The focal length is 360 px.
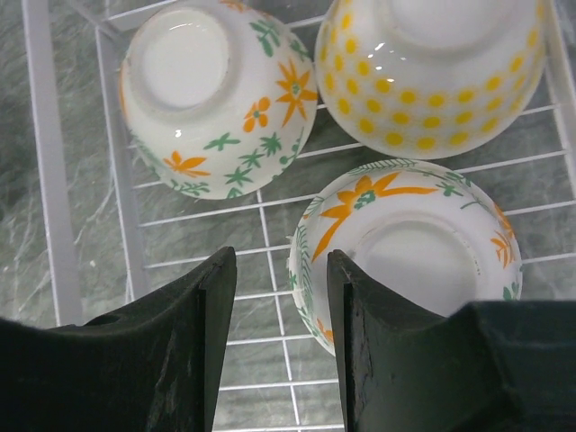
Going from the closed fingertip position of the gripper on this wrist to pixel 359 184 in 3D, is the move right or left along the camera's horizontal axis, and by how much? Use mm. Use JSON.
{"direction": "right", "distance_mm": 33}

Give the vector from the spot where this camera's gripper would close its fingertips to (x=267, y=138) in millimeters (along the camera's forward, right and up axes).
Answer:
(35, -11, 56)

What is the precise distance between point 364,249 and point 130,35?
26.3cm

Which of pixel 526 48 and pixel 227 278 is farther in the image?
pixel 526 48

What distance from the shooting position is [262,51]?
0.566ft

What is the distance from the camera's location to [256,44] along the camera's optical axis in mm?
172

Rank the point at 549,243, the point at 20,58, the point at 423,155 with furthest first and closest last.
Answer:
the point at 20,58 → the point at 549,243 → the point at 423,155

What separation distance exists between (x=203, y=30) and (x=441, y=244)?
14.4 cm

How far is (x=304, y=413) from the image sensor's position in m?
0.247

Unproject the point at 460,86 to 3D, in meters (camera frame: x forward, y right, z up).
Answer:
(0.154, 0.072, 0.055)

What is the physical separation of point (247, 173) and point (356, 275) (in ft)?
0.355

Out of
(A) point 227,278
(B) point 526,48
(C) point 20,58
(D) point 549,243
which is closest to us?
(A) point 227,278

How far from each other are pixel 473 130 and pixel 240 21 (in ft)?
0.420

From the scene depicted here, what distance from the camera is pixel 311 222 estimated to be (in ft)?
0.557

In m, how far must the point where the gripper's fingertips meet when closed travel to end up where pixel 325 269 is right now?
0.021

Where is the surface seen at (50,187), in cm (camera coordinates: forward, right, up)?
(16.8, -11.7, 1.2)

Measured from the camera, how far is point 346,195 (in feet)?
0.532

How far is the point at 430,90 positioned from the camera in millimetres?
157

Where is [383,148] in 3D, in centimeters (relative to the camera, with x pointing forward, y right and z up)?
(19.6, 4.9, 3.6)

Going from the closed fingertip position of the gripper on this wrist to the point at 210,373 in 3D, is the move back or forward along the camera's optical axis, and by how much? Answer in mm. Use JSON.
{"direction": "back", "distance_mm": 44}

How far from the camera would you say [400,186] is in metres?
0.154

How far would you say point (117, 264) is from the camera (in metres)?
0.279

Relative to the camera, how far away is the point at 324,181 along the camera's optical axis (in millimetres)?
252

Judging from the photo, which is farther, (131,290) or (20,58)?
(20,58)

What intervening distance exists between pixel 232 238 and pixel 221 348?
143mm

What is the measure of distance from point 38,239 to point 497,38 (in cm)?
34.7

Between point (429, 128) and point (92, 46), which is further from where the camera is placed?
point (92, 46)
